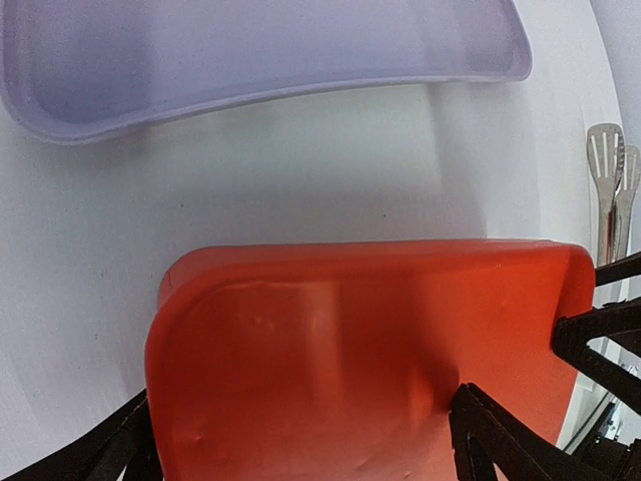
Distance of the point at column 582, row 343 from the lens?
(1) 4.0 cm
(2) 10.1 cm
(3) 2.6 cm
(4) 6.4 cm
Answer:
2
Distance of the orange lid at column 340, row 351 from the lens?
(1) 4.8 cm
(2) 7.4 cm
Answer:
2
Distance of the point at column 48, row 257 from the lens?
(1) 9.7 cm
(2) 4.6 cm
Answer:
1
Distance of the point at column 467, row 371 from the lens?
(1) 17.8 cm
(2) 9.0 cm
Answer:
2
Distance of the point at column 164, row 109 from the lens?
(1) 11.1 cm
(2) 7.6 cm
(3) 16.1 cm
(4) 5.3 cm
Answer:
1
